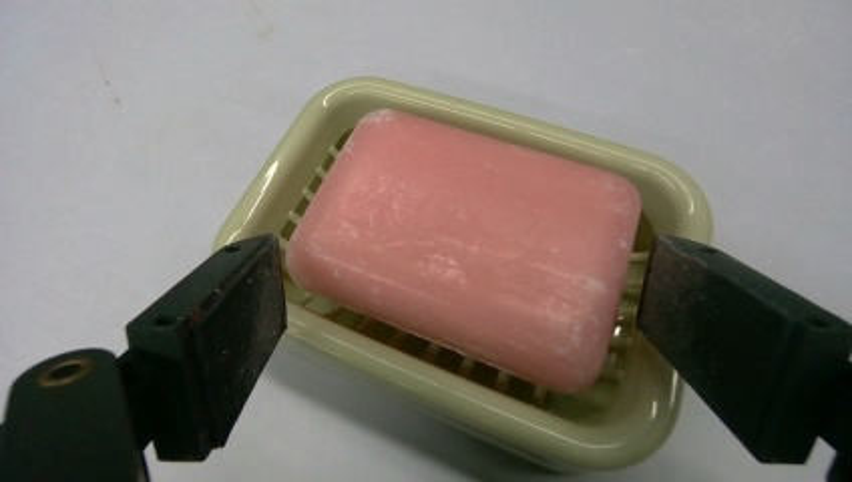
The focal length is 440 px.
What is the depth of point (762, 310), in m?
0.065
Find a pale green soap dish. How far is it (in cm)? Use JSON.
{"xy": [664, 185], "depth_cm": 11.9}
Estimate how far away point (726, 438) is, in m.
0.118
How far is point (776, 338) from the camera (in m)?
0.062
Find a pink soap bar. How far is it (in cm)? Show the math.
Pixel: (467, 246)
Edge pixels: (318, 189), (620, 294)
Size in the image = sqrt((620 - 318)^2 + (294 - 189)^2) = 320 px
Real size: about 7.5 cm
Depth = focal length * real size / size in the image = 440 * 7.5 / 320 = 10.3 cm
